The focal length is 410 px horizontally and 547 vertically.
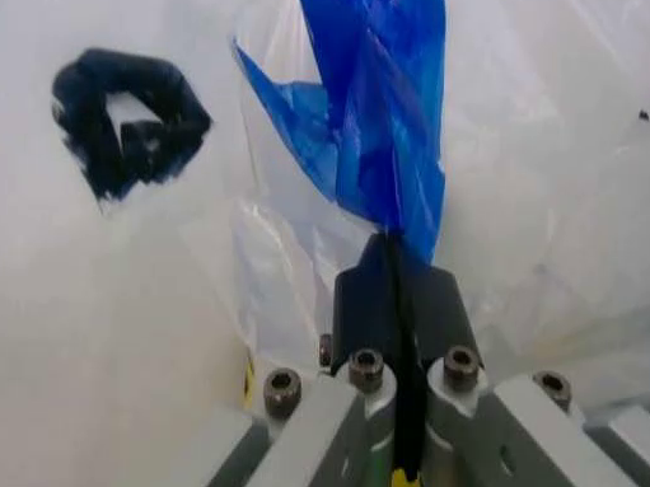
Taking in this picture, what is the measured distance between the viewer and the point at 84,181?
0.240 m

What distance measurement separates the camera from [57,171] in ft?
0.764

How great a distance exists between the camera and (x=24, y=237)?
0.237 meters

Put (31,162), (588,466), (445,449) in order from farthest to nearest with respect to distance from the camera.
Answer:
(31,162), (445,449), (588,466)

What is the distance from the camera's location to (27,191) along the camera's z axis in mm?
230

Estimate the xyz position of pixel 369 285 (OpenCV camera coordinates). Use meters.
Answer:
(0.013, 0.009, 0.120)

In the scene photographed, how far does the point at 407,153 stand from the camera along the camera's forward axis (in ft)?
0.421

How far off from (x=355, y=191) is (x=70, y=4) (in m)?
0.169

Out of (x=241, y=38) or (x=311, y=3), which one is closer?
(x=311, y=3)

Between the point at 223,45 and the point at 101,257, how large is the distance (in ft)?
0.393

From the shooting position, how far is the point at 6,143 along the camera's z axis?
0.218m

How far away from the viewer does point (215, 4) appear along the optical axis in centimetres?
23.6

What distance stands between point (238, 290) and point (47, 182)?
11.0 cm

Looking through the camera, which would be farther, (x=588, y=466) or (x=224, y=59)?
(x=224, y=59)

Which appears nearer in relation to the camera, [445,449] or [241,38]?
[445,449]

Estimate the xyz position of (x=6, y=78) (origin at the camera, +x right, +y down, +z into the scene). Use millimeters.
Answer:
(-152, -59, 208)

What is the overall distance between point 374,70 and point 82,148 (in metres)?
0.183

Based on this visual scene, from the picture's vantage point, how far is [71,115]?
226mm

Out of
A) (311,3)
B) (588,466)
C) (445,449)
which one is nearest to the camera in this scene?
(588,466)

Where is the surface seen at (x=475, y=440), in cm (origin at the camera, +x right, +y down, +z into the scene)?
(3.1, 3.0, 8.3)

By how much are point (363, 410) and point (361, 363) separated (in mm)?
12

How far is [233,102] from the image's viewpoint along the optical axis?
24.6cm
